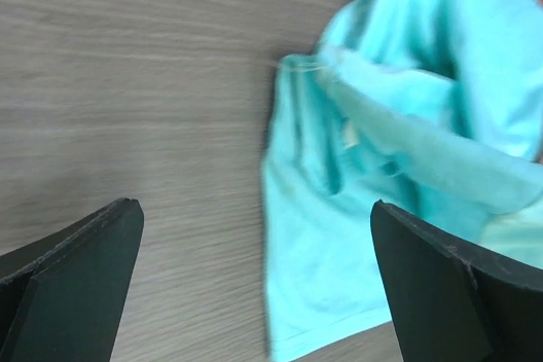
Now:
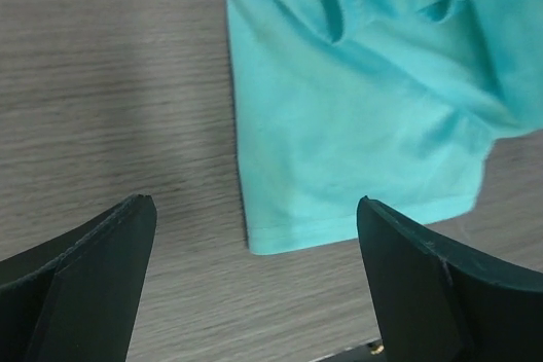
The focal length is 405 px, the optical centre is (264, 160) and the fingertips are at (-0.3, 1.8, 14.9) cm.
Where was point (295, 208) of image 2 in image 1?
[300, 320]
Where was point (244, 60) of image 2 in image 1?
[273, 208]
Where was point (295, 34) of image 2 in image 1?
[307, 189]
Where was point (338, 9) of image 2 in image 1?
[338, 172]
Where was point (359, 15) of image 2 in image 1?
[350, 177]
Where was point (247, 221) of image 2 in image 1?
[268, 335]
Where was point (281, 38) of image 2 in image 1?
[298, 192]
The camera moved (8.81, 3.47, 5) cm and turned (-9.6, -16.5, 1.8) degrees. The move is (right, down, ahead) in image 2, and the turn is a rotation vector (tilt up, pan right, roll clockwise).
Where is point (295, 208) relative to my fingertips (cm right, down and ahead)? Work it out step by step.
Match in image 1: (300, 320)
Lens distortion: small
Without the rotation = (300, 320) rotated by (9.6, 16.5, -1.8) degrees = (423, 251)
Parallax in x = 423 - 295 = 128 px
Pixels from centre = 423 - 264 = 159 px
Depth = (focal length * move right - pixels from centre * move ahead) / parallax = (405 * 8.81 - 159 * 5) / 128 = (3568.05 - 795) / 128 = 2773.05 / 128 = 21.7 cm
Right of the camera = (x - centre x) * depth / focal length = (295 - 264) * 21.7 / 405 = 1.7 cm
Down from the camera = (y - centre y) * depth / focal length = (208 - 160) * 21.7 / 405 = 2.6 cm
Offset = (right, down, depth) - fingertips = (1.7, 2.6, 21.7) - (-0.3, 1.8, 14.9) = (2.0, 0.8, 6.8) cm
Between the fingers? no
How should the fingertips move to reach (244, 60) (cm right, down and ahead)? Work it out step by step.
Match in image 1: (273, 208)
Lens distortion: small
Without the rotation = (273, 208) rotated by (9.6, 16.5, -1.8) degrees = (394, 138)
Parallax in x = 394 - 244 = 150 px
Pixels from centre = 394 - 264 = 130 px
Depth = (focal length * move right - pixels from centre * move ahead) / parallax = (405 * 8.81 - 130 * 5) / 150 = (3568.05 - 650) / 150 = 2918.05 / 150 = 19.5 cm
Right of the camera = (x - centre x) * depth / focal length = (244 - 264) * 19.5 / 405 = -1.0 cm
Down from the camera = (y - centre y) * depth / focal length = (60 - 160) * 19.5 / 405 = -4.8 cm
Offset = (right, down, depth) - fingertips = (-1.0, -4.8, 19.5) - (-0.3, 1.8, 14.9) = (-0.7, -6.6, 4.6) cm
Between the fingers? no
